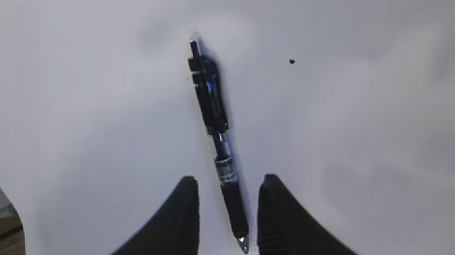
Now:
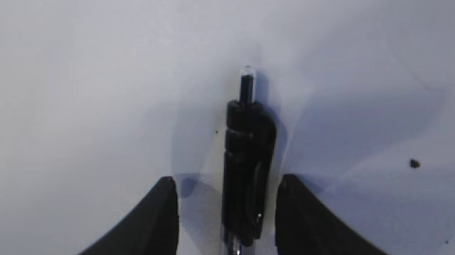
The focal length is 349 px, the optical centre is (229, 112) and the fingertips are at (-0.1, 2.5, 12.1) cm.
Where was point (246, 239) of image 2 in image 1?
[220, 129]
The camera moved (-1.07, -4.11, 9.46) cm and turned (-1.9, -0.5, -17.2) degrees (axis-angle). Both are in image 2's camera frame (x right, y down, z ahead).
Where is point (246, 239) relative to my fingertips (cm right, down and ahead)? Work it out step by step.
In image 1: (220, 129)
Lens distortion: small
Without the rotation = (220, 129) rotated by (1.9, 0.5, 17.2) degrees = (220, 115)
Parallax in y = 115 - 239 = -124 px
Pixels from centre = 115 - 112 = 3 px
Depth = (focal length * move down - pixels from centre * move ahead) / parallax = (349 * (-4.11) - 3 * 9.46) / (-124) = (-1434.39 - 28.38) / (-124) = -1462.77 / (-124) = 11.8 cm
Right of the camera = (x - centre x) * depth / focal length = (246 - 229) * 11.8 / 349 = 0.6 cm
Down from the camera = (y - centre y) * depth / focal length = (239 - 112) * 11.8 / 349 = 4.3 cm
From the fingertips = (right, down, depth) - fingertips = (0.6, 4.3, 11.8) - (-0.1, 2.5, 12.1) = (0.7, 1.8, -0.3) cm
Between the fingers? maybe
